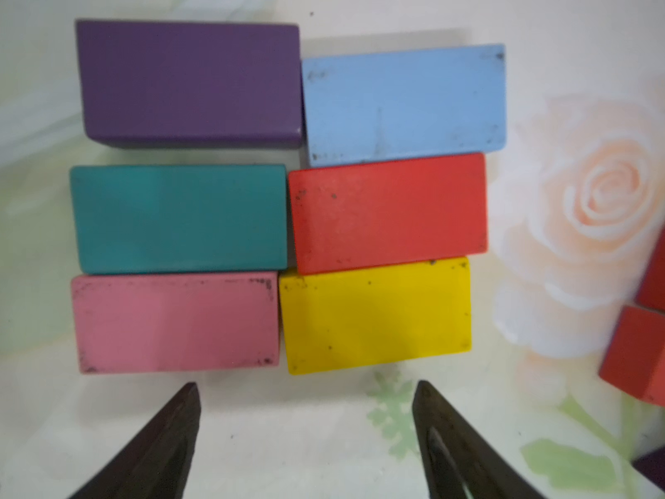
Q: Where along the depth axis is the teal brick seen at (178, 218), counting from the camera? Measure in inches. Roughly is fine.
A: 3
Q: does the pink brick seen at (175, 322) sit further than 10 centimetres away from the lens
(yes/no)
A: No
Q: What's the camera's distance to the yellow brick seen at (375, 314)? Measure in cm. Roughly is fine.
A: 9
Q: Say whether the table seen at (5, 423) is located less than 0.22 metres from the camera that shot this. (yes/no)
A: Yes
